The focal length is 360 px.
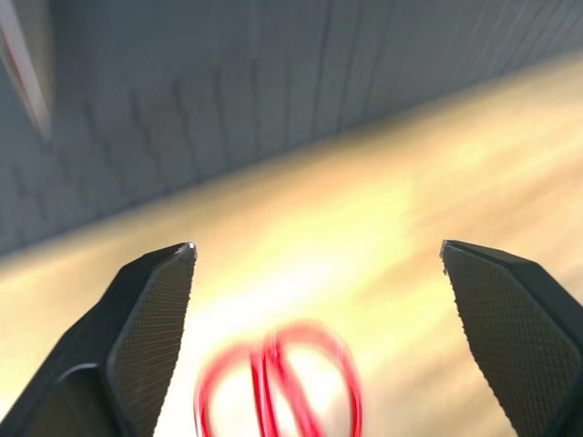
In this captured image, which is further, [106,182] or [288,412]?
[106,182]

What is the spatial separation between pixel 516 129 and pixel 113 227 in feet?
1.20

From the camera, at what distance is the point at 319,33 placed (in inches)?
10.43

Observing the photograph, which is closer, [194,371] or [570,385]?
[570,385]

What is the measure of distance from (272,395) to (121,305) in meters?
0.16

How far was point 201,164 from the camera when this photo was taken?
304 mm

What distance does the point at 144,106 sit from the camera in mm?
239

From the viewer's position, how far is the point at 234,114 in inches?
11.18

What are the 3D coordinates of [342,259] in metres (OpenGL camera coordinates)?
(0.037, -0.028, -0.253)

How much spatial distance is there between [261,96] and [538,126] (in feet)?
0.88

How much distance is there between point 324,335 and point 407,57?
10.44 inches

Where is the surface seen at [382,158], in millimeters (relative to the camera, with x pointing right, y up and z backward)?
(78, 52, -308)

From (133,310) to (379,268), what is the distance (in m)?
0.21

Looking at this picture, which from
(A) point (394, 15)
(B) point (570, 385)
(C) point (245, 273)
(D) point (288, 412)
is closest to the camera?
(B) point (570, 385)

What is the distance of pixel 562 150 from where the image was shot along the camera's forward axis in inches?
12.85

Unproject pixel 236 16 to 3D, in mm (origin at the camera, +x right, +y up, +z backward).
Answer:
(-34, 127, -224)

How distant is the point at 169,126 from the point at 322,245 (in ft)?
0.46

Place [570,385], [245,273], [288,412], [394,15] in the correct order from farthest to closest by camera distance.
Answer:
[394,15], [245,273], [288,412], [570,385]

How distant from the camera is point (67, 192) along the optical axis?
261 mm

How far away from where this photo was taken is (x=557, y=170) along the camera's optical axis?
1.024 feet

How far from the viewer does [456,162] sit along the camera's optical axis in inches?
12.32

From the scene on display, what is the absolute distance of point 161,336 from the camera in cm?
7.6

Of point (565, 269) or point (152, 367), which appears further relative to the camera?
point (565, 269)
